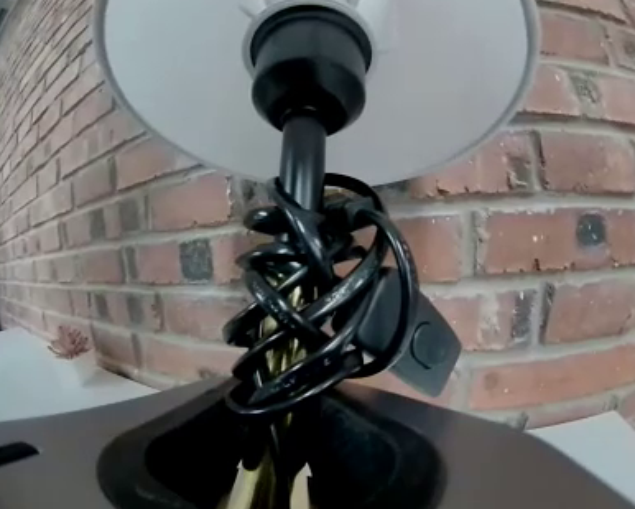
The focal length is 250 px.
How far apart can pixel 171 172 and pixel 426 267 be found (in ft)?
0.821

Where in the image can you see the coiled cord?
(311, 277)

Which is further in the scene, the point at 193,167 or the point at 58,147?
the point at 58,147

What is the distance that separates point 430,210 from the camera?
176 mm

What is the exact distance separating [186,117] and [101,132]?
263 millimetres

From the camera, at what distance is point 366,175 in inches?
6.08

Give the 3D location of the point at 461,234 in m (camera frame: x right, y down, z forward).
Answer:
(0.105, -0.014, 0.173)

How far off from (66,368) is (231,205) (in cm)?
34.3

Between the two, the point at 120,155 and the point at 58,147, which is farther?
the point at 58,147

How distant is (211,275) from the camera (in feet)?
0.728

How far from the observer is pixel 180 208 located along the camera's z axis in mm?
221

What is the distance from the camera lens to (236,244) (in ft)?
0.696

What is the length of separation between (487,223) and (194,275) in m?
0.256

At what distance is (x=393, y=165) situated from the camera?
0.497ft

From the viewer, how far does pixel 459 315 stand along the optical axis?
17.9cm

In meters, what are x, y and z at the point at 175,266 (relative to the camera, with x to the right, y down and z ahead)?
(-0.147, 0.012, 0.231)

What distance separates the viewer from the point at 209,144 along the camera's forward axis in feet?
0.432

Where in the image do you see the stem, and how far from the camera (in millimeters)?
(303, 163), 93 millimeters

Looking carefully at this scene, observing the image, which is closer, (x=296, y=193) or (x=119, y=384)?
(x=296, y=193)
